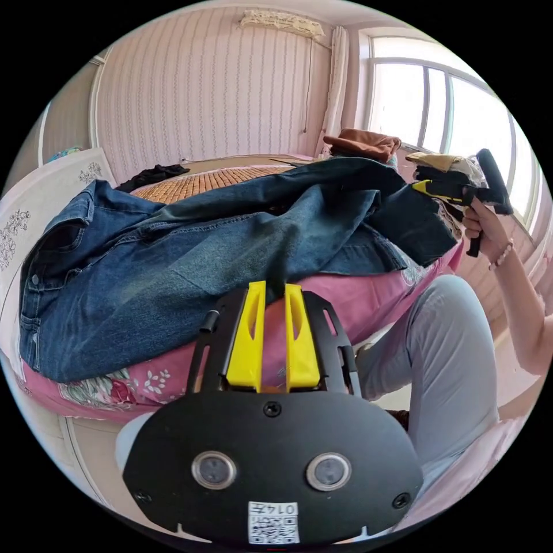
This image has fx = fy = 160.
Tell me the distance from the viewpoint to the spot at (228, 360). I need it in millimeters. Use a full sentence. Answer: Measured from the camera, the spot at (228, 360) is 68 mm away.
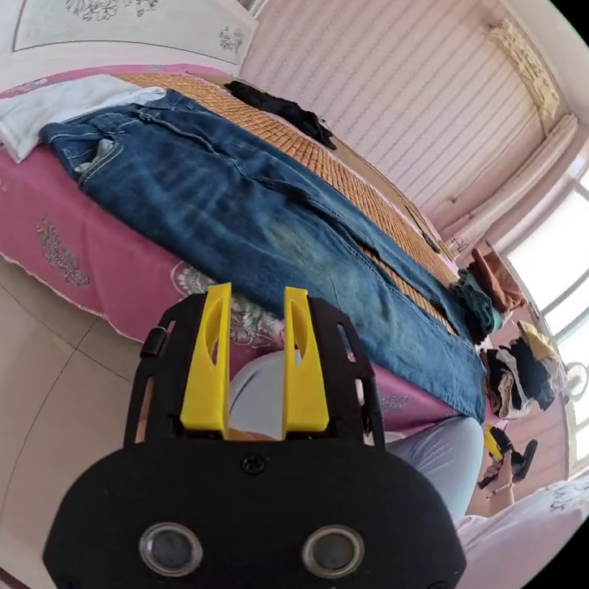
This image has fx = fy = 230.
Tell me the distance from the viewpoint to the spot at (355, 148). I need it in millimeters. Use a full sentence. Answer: Measured from the camera, the spot at (355, 148) is 2110 mm away.
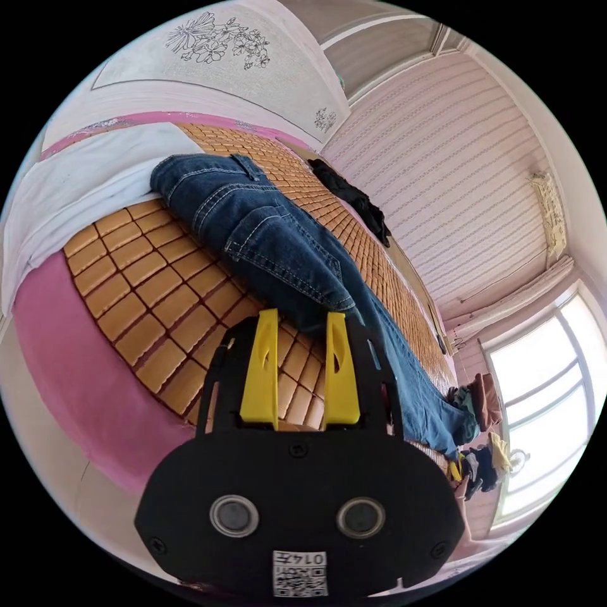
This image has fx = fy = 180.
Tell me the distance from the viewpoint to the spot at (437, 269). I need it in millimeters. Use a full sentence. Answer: Measured from the camera, the spot at (437, 269) is 1950 mm away.
